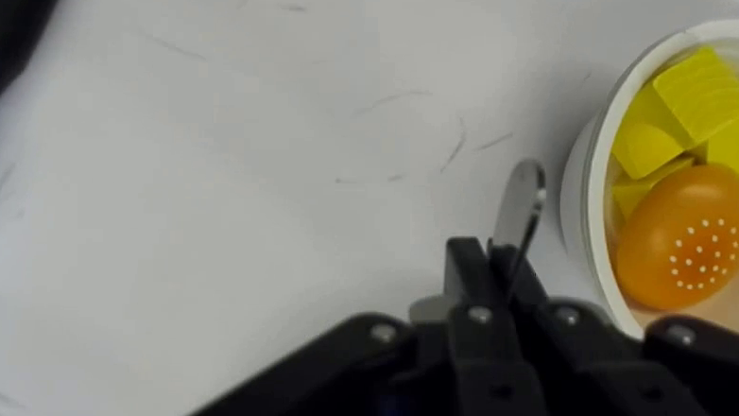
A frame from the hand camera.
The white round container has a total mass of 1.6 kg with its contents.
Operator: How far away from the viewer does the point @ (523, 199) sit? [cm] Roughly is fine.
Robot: 17
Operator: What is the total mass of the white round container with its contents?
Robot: 1.6 kg
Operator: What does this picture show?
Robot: It shows a black gripper holding a thin metallic object over a white surface, beside a white container of yellow and orange items.
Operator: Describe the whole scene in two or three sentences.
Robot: A black robotic gripper reaches in from the bottom of the view, holding a thin, shiny metallic object above a white surface with dark scuff marks. On the right, partly cut off by the edge, is a white round container holding yellow blocks and a smooth orange object with white dots.
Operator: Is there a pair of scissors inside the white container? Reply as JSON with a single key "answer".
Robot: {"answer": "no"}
